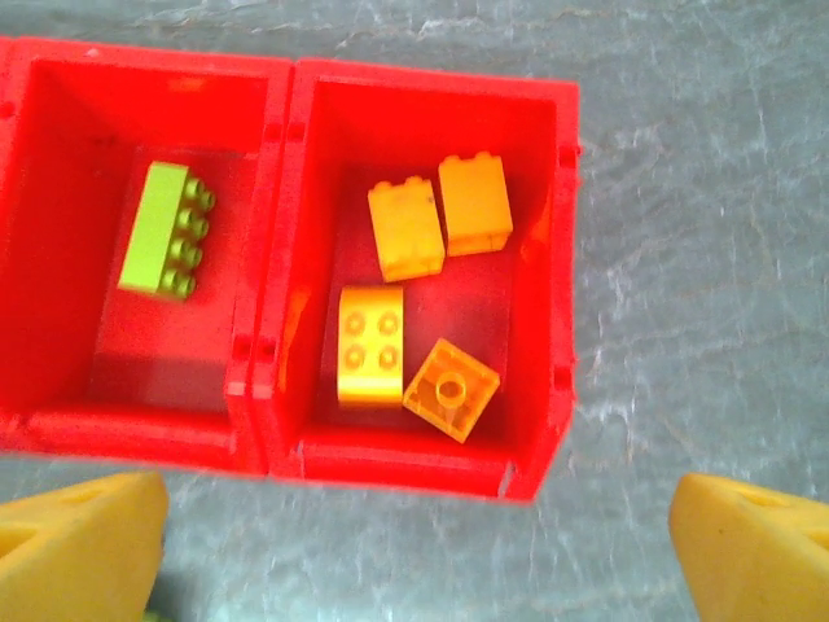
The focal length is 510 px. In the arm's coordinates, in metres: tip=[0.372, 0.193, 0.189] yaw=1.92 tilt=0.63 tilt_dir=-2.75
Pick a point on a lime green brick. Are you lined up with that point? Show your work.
Lime green brick: at (171, 226)
Going straight down, the gripper lands at: (430, 438)
Error right in the image: about -0.126 m
Error up in the image: about 0.100 m
Image right, in the arm's axes = (cos(yaw), sin(yaw)) = (cos(1.92), sin(1.92)) = (-0.342, 0.940)
Image up, in the arm's axes = (-sin(yaw), cos(yaw)) = (-0.940, -0.342)
Move = error right * image right + error up * image up = -0.126 * (-0.342, 0.940) + 0.100 * (-0.940, -0.342) = (-0.051, -0.153) m
Target = tip + move = (0.372, 0.193) + (-0.051, -0.153) = (0.321, 0.040) m
Length of the move = sqrt((-0.051)^2 + (-0.153)^2) = 0.161 m
Lined up (within 0.02 m)? 0.161 >= 0.02, so no
